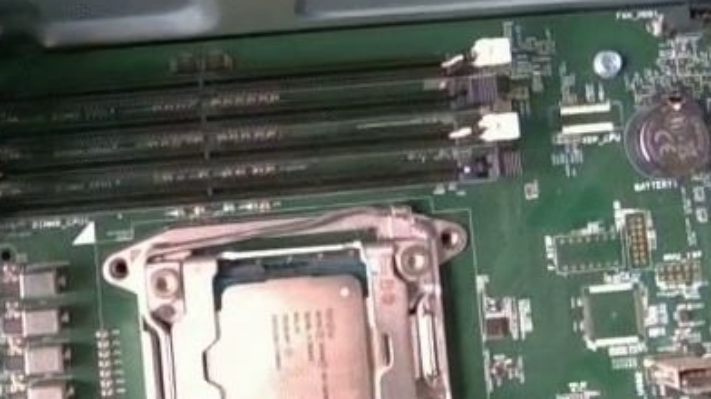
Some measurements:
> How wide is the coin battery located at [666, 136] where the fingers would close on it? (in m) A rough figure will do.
0.02 m.
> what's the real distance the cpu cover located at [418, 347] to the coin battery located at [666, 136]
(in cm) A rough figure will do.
9 cm.
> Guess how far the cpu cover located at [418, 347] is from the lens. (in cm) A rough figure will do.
20 cm.
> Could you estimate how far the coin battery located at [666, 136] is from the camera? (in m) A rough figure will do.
0.20 m.
